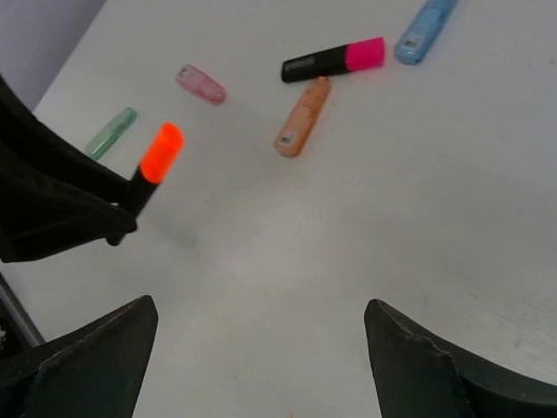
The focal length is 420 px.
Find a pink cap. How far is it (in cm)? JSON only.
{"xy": [365, 53], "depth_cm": 37.7}
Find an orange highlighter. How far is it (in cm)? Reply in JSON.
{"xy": [290, 142], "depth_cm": 39.0}
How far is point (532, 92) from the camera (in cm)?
31.4
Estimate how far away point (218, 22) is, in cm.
51.2
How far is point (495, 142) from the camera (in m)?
0.317
